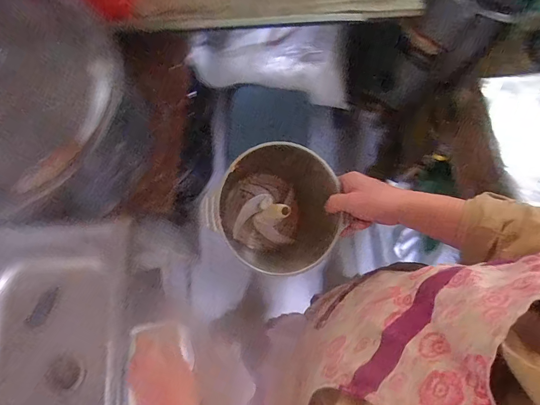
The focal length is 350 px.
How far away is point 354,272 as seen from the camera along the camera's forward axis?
142.9 centimetres

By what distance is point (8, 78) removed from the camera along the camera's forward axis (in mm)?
692

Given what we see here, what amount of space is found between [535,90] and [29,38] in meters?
1.063

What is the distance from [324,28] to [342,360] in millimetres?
940

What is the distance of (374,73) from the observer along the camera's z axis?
1.175m

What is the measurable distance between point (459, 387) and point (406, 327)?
89 millimetres

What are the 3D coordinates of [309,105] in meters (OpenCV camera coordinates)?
(0.145, -0.359, 1.288)

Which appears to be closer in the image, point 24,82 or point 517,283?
point 517,283

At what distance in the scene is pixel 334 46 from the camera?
3.537 feet

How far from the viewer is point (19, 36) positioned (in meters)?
0.690

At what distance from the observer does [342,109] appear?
1309mm

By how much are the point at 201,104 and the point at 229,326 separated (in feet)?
2.689

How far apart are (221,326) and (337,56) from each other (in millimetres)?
1023

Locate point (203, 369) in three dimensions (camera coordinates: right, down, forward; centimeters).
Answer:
(-23.3, 58.7, 122.9)

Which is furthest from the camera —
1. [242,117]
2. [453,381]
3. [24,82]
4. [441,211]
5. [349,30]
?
[242,117]

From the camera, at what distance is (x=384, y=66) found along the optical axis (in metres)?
1.148

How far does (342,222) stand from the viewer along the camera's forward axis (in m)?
0.520

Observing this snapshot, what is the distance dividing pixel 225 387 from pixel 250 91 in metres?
1.049

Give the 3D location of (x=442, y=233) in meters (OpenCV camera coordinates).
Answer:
(0.234, 0.041, 0.475)

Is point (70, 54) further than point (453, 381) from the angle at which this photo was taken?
Yes

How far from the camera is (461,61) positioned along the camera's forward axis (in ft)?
3.522

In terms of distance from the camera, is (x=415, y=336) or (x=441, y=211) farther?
(x=441, y=211)

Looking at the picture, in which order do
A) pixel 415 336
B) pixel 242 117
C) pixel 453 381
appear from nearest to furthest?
pixel 453 381 → pixel 415 336 → pixel 242 117
